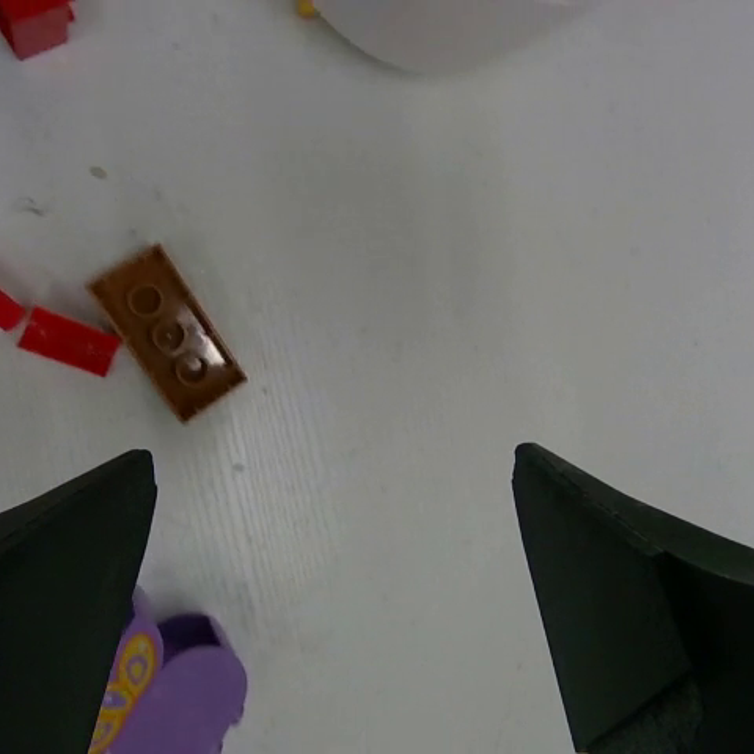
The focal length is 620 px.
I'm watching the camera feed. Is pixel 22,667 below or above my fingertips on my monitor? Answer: below
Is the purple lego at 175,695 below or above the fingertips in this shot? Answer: below
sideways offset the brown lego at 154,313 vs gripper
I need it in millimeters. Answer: 71 left
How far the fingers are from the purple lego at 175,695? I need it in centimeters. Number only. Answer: 14.2
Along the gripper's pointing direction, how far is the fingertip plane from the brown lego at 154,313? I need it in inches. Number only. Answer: 3.6
